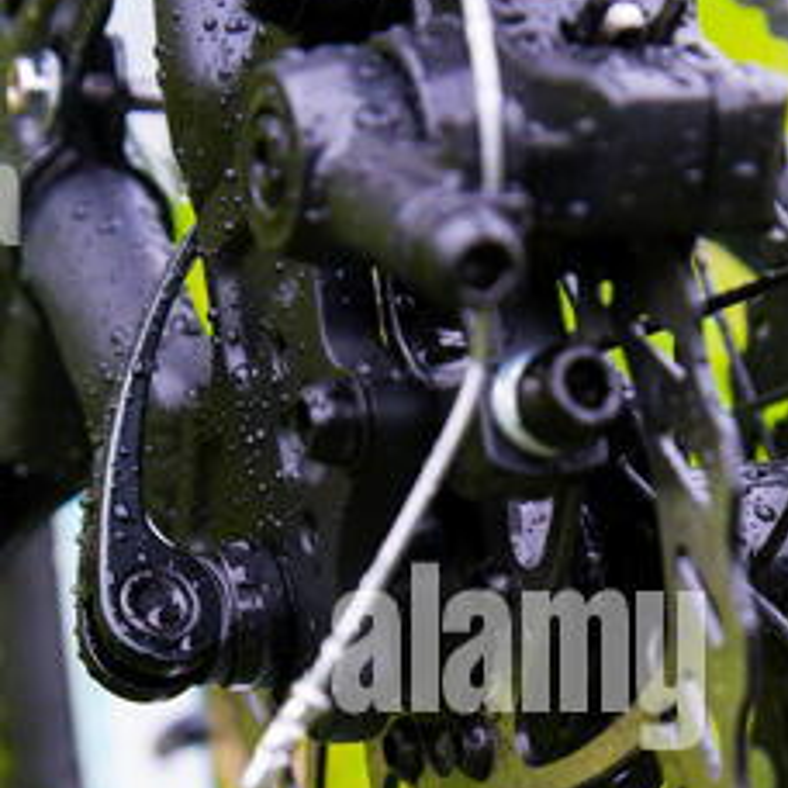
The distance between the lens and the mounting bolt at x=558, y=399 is 0.45 meters.
